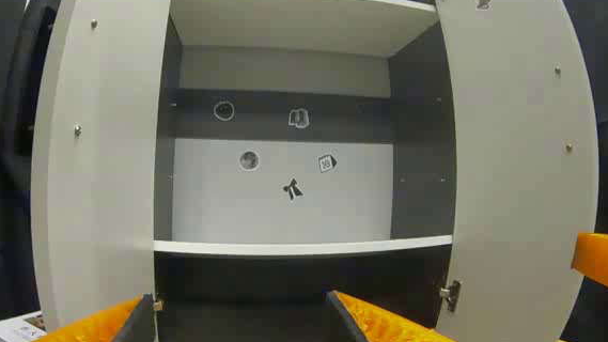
Find out if point (114, 0) is farther than 50 cm from the camera
Format: JSON Answer: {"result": false}
Compute the depth of point (313, 269) in camera coordinates. Answer in centimeters. Format: JSON Answer: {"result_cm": 69.1}
At what distance from the camera does point (340, 57) appear? Answer in centimeters. Format: JSON Answer: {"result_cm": 71.0}
